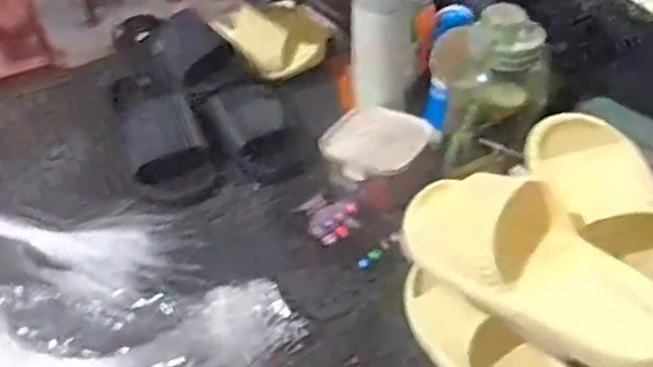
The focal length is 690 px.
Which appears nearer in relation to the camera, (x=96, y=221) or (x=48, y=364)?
(x=48, y=364)

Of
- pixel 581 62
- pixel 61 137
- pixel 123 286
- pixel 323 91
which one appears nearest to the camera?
pixel 123 286

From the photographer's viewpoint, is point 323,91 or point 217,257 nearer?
point 217,257

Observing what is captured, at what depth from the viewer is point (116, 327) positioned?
65.8 centimetres

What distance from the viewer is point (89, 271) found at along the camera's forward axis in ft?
2.433

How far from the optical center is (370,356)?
636 mm

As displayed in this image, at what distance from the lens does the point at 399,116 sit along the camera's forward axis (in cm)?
81.2

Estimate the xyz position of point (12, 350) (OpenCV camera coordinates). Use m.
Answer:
(-0.290, 0.154, 0.632)

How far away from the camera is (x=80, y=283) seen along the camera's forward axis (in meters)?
0.706

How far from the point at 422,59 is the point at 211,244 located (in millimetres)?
344

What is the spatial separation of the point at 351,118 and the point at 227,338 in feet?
0.995

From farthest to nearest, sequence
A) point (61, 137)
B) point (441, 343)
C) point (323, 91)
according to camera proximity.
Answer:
point (323, 91) → point (61, 137) → point (441, 343)

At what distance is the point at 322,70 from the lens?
3.548ft

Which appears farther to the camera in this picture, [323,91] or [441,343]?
[323,91]

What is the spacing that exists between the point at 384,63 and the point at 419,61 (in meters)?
0.058

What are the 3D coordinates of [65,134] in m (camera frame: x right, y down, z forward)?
(-0.345, -0.064, 0.907)

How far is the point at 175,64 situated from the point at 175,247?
0.904 ft

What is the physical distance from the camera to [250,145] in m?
0.836

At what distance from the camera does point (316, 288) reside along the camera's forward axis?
2.319 ft

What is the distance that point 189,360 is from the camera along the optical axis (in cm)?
62.5

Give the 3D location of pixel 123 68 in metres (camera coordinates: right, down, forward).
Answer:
(-0.284, -0.161, 0.958)

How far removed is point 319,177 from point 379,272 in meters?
0.154

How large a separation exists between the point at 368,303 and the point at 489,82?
10.47 inches
